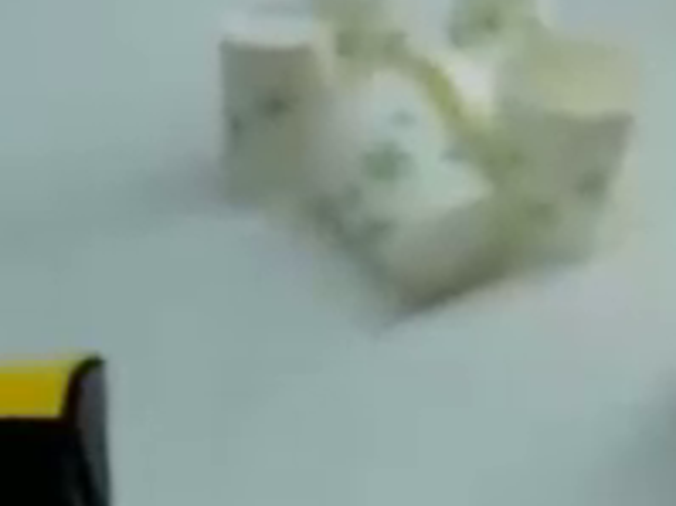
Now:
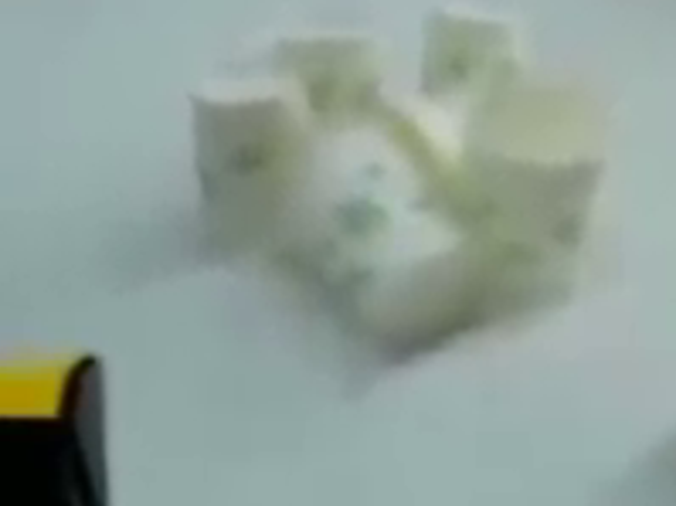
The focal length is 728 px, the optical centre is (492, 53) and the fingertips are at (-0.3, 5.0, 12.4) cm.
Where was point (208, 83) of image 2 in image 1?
[238, 27]
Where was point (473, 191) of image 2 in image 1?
[501, 142]
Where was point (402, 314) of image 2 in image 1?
[423, 264]
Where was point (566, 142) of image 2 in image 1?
[597, 96]
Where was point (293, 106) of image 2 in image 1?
[322, 53]
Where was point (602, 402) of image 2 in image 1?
[623, 357]
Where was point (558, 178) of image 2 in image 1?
[588, 131]
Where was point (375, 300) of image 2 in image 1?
[395, 250]
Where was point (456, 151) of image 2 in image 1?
[486, 101]
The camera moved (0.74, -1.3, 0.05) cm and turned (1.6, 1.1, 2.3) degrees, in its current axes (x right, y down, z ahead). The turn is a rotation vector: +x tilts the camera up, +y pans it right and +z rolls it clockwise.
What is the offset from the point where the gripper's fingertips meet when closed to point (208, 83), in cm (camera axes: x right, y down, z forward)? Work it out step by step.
In image 1: (238, 27)
Lens distortion: too large to triangulate
Estimated depth: about 32.5 cm
Right of the camera: about -13.4 cm
Down from the camera: about 1.4 cm
From the fingertips = (right, down, depth) - fingertips = (-13.4, 1.4, 32.5) - (-0.3, 5.0, 12.4) = (-13.1, -3.6, 20.1) cm
Would the fingertips close on that exact spot? no
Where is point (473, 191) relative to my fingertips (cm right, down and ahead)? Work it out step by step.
In image 1: (501, 142)
Lens distortion: too large to triangulate
Estimated depth: about 30.0 cm
Right of the camera = (x - centre x) * depth / focal length = (473 - 492) * 30.0 / 728 = -0.8 cm
Down from the camera = (y - centre y) * depth / focal length = (191 - 53) * 30.0 / 728 = 5.7 cm
From the fingertips = (right, down, depth) - fingertips = (-0.8, 5.7, 30.0) - (-0.3, 5.0, 12.4) = (-0.5, 0.7, 17.6) cm
Would the fingertips close on that exact spot? no
